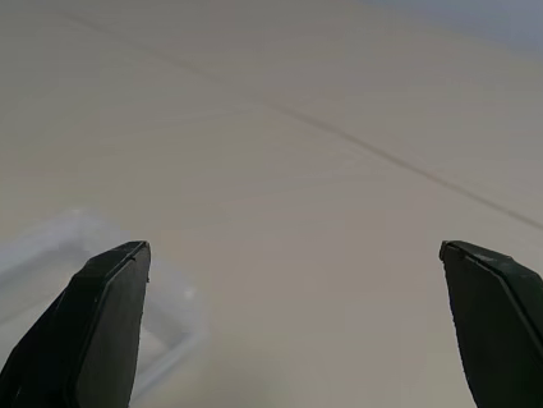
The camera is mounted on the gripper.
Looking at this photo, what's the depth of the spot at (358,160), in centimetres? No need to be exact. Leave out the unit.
49
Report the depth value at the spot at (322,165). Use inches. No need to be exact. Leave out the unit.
19
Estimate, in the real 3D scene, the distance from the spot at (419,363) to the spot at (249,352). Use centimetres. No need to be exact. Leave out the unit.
10
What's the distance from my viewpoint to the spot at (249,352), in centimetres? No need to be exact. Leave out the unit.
28
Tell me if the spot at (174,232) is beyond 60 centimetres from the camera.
No.
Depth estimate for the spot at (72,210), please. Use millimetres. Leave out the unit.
362
